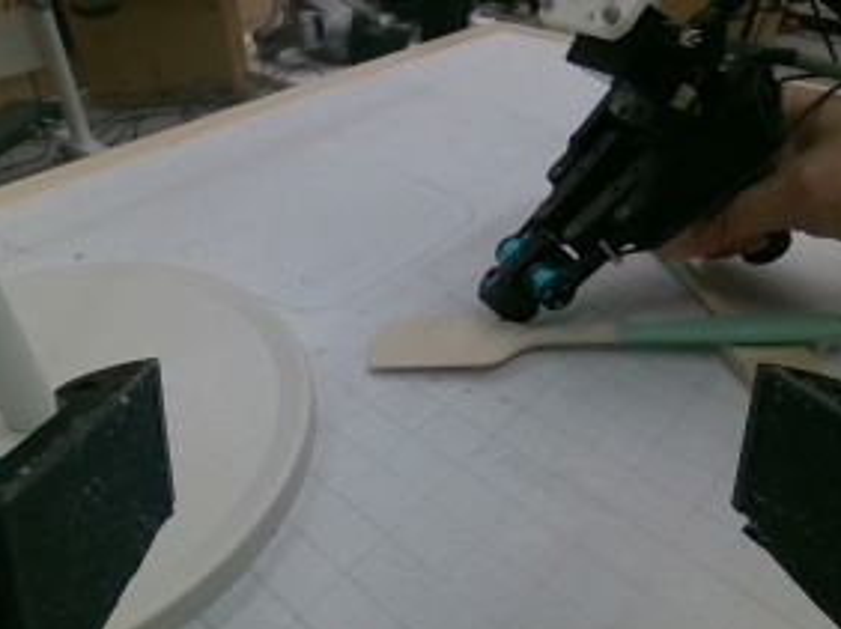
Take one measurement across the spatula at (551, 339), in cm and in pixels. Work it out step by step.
Physical size ≈ 18.7 cm
Edges: (371, 339), (809, 339)
Size in the image = 809 - 371 = 438 px
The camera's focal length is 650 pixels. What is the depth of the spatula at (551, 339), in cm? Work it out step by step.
Distance = focal length × physical size / size in the image = 650 × 18.7 / 438 = 27.8 cm
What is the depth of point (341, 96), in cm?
52.6
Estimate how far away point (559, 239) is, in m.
0.296
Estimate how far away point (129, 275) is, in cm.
31.0
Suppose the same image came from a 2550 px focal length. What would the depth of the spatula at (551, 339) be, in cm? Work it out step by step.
Distance = focal length × physical size / size in the image = 2550 × 18.7 / 438 = 108.9 cm
